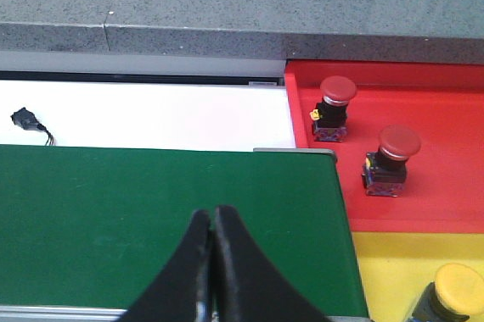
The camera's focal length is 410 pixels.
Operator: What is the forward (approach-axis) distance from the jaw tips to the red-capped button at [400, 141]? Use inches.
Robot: 10.4 inches
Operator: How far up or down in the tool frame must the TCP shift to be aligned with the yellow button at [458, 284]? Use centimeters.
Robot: down: 13.9 centimeters
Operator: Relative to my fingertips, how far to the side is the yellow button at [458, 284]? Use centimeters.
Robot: right: 17.5 centimeters
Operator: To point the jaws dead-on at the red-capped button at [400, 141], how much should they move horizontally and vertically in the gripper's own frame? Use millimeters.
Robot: right: 178 millimeters and down: 80 millimeters
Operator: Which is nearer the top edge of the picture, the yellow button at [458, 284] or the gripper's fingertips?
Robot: the gripper's fingertips
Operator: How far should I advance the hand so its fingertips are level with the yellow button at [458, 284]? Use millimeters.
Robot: 140 millimeters
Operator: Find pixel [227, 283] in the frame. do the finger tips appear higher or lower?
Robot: higher
